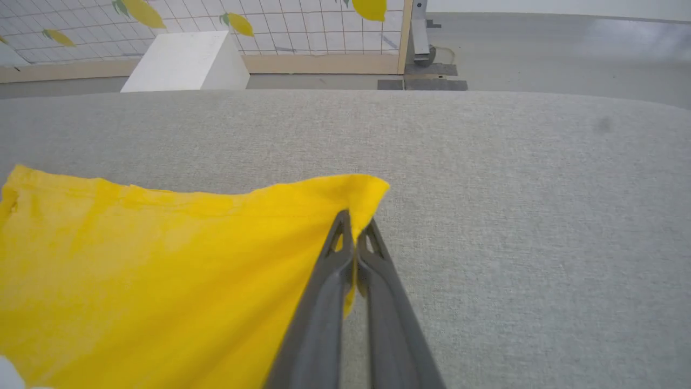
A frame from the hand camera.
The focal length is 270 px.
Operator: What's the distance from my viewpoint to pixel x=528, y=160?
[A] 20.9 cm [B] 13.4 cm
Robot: A
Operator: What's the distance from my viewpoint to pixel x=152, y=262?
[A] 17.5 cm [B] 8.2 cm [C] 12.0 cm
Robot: A
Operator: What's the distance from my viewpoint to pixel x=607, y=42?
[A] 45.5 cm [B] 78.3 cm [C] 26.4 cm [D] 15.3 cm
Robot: B
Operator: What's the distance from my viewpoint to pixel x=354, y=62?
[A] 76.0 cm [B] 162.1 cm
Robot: A
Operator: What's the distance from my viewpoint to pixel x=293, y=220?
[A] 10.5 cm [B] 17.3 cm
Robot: B
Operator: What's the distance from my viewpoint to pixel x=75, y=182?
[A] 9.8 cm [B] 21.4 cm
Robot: B
